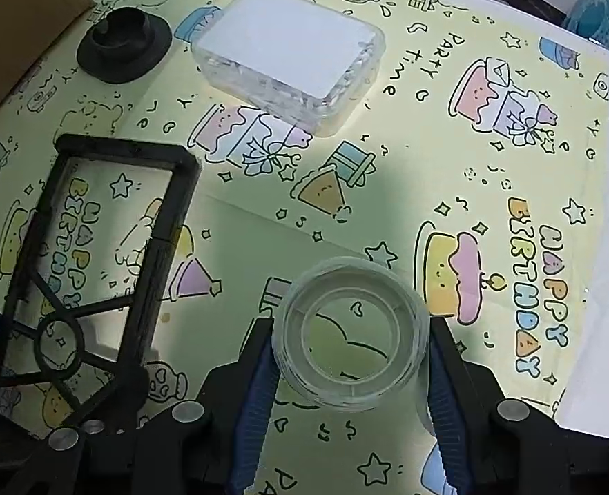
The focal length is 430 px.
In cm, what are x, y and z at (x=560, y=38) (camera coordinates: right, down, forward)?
(15.8, -12.9, 20.5)

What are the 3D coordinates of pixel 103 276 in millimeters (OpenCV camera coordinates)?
(-95, 15, 184)

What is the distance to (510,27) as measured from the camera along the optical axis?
0.685 ft

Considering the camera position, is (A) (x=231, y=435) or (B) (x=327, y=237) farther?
(B) (x=327, y=237)

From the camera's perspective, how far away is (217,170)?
0.640 feet

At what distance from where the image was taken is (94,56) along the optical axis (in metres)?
0.220

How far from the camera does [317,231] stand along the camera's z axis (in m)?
0.183

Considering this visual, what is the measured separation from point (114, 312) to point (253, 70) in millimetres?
127

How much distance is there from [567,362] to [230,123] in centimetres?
19.7

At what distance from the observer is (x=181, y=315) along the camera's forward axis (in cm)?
17.7

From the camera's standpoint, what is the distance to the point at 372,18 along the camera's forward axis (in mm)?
216

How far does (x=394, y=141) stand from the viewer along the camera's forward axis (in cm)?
19.3

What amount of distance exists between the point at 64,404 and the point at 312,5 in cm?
23.1

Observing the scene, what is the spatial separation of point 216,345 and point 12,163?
173 mm

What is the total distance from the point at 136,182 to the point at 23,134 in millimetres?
104

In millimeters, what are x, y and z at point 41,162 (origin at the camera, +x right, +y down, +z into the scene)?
(-155, -46, 208)

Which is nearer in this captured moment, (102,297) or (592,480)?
(592,480)

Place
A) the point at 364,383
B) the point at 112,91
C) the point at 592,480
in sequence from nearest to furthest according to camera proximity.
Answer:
the point at 592,480 < the point at 364,383 < the point at 112,91

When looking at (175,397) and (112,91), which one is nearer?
(175,397)

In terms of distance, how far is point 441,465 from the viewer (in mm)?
151

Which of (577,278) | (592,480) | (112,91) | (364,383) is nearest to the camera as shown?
(592,480)

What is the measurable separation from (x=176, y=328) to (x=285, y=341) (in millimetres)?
77

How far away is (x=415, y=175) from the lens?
0.187 m
